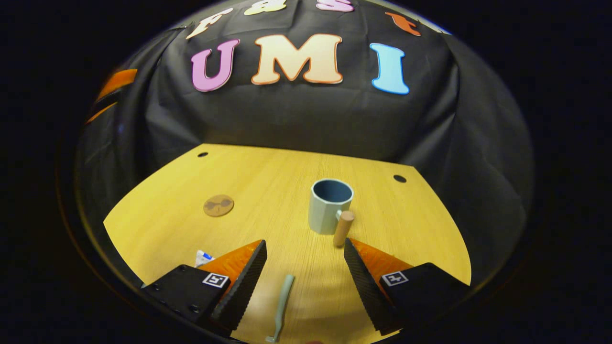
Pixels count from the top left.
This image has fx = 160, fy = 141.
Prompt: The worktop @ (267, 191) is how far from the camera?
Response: 41.4 cm or so.

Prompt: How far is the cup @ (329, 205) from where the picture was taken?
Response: Depth: 24.4 cm.

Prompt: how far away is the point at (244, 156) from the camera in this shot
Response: 59.6 cm, roughly.

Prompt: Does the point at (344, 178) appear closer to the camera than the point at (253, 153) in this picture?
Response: Yes

